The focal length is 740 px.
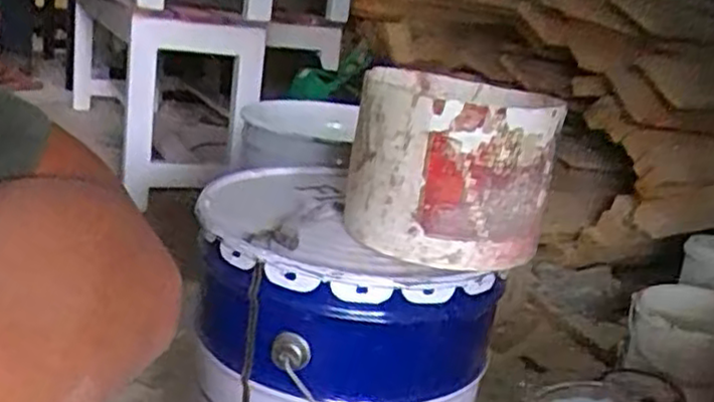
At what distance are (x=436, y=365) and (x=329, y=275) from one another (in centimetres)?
12.4

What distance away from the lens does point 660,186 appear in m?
1.53

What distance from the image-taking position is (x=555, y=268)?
5.224ft

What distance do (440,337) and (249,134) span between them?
1.837 ft

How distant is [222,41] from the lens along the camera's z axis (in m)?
1.62

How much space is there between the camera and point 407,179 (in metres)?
0.57

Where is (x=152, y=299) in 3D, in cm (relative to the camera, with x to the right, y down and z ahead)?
(-7.5, 3.6, 27.1)

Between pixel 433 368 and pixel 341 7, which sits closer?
pixel 433 368

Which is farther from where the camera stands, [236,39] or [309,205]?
[236,39]

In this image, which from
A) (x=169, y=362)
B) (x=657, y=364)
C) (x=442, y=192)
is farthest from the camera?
(x=657, y=364)

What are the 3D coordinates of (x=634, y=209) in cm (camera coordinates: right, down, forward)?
(57.3, 1.8, 152.6)

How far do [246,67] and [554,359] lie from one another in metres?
0.89

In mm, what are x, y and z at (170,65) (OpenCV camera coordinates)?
(-694, -503, 2745)

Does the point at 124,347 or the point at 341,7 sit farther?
the point at 341,7

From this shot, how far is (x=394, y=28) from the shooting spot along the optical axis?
2.49m

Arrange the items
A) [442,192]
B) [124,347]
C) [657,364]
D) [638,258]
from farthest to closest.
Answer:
1. [638,258]
2. [657,364]
3. [442,192]
4. [124,347]

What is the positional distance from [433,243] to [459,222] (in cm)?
2.8

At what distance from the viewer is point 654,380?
1013 millimetres

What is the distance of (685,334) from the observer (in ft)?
3.30

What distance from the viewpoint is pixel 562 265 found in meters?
1.59

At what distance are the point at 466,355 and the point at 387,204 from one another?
145 millimetres

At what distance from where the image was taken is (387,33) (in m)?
2.63

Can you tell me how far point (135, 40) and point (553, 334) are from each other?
3.829 feet
